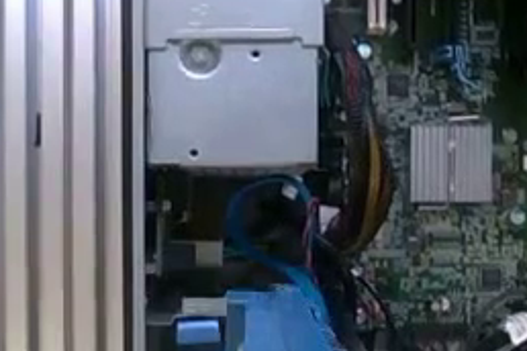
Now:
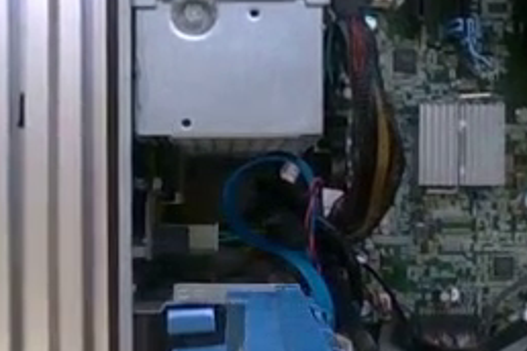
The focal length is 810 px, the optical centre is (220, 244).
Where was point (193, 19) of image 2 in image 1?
[199, 59]
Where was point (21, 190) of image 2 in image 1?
[38, 205]
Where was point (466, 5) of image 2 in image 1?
[456, 32]
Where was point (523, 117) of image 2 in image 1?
[510, 137]
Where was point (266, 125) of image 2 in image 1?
[266, 156]
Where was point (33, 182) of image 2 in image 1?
[49, 198]
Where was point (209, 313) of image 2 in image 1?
[214, 324]
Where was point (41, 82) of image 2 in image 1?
[57, 104]
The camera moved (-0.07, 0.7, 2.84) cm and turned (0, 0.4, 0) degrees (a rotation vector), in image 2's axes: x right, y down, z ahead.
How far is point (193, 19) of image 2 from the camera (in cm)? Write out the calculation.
Match in image 1: (199, 59)
Lens distortion: small
With the camera's turn undone = (199, 59) rotated by (0, -0.4, 0) degrees = (193, 59)
Parallax in y = 59 − 19 = 40 px
Pixels from centre = 59 − 244 = -185 px
Depth = (focal length × move down − pixels from centre × move ahead) ÷ parallax = (810 × 0.7 − (-185) × 2.84) ÷ 40 = (567 − (-525.4)) ÷ 40 = 1092.4 ÷ 40 = 27.3 cm
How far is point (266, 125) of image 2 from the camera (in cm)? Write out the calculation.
Match in image 1: (266, 156)
Lens distortion: small
With the camera's turn undone = (266, 156) rotated by (0, -0.4, 0) degrees = (260, 156)
Parallax in y = 156 − 125 = 31 px
Pixels from centre = 156 − 244 = -88 px
Depth = (focal length × move down − pixels from centre × move ahead) ÷ parallax = (810 × 0.7 − (-88) × 2.84) ÷ 31 = (567 − (-249.92)) ÷ 31 = 816.92 ÷ 31 = 26.4 cm
